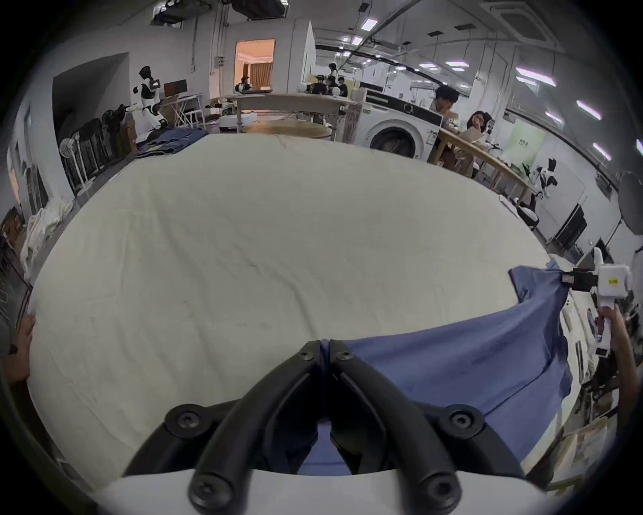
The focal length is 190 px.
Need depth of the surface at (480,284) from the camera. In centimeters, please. ~28.4 centimeters
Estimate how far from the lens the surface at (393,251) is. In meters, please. ~0.299 meters
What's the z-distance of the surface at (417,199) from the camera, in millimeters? ~454 millimeters
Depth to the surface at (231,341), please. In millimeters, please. ~173 millimeters
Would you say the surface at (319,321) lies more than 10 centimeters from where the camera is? yes
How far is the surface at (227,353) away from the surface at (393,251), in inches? ~10.8 inches
